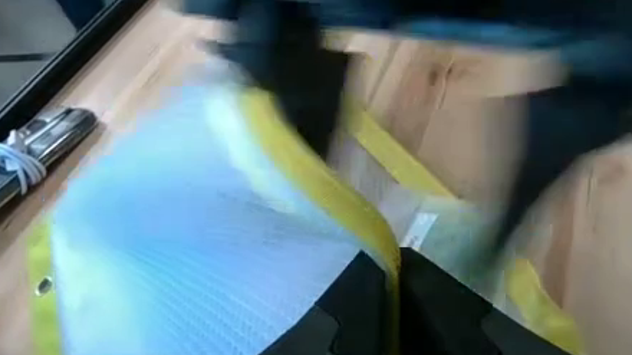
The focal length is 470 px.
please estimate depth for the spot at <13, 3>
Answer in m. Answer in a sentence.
Along the camera's viewing axis, the spot at <13, 3> is 3.65 m out.

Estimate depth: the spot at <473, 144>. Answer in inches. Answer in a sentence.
The z-distance from the camera to the spot at <473, 144> is 10 in.

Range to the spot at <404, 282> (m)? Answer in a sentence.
From the viewpoint of this photo, the spot at <404, 282> is 0.09 m away.

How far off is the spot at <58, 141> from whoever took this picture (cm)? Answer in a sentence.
In camera coordinates, the spot at <58, 141> has a depth of 41 cm.

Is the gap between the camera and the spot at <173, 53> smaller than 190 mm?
no

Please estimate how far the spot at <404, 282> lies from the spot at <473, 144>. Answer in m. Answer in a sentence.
Taking depth into account, the spot at <404, 282> and the spot at <473, 144> are 0.20 m apart.

